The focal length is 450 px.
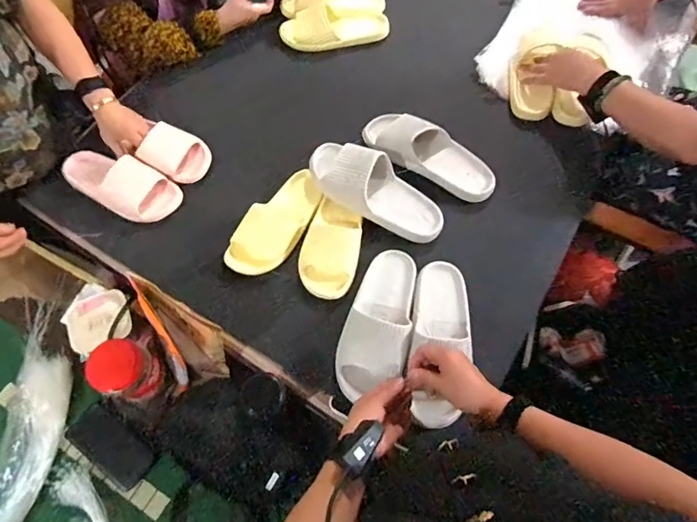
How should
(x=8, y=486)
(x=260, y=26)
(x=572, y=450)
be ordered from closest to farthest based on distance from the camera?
(x=572, y=450) < (x=8, y=486) < (x=260, y=26)

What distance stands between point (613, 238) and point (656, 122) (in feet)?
0.97

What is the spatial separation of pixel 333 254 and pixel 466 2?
27.37 inches

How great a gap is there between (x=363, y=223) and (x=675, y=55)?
81.4 cm

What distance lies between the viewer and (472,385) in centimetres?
58.9

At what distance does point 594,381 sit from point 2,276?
4.097 ft

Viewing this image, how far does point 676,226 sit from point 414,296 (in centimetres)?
70.1

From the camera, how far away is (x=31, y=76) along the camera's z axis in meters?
0.84

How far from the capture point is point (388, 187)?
84.9cm

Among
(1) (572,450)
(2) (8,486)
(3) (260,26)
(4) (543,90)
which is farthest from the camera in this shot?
(3) (260,26)

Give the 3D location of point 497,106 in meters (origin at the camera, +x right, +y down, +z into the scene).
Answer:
(0.323, -0.336, 0.976)

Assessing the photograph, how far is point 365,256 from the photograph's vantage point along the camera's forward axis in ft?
2.71

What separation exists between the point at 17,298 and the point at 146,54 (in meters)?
0.58

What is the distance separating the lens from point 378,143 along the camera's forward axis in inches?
35.95

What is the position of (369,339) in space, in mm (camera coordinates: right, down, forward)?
(32, 124, 710)

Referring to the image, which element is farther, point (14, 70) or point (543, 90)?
point (543, 90)

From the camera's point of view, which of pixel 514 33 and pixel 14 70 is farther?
pixel 514 33

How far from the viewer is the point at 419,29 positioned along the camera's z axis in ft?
3.44

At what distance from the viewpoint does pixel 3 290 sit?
90.8 centimetres

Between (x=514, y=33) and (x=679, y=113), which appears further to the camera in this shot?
(x=514, y=33)

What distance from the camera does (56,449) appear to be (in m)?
0.79

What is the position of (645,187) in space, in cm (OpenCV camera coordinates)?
(69.6, -17.4, 105.5)

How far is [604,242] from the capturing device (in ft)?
3.44
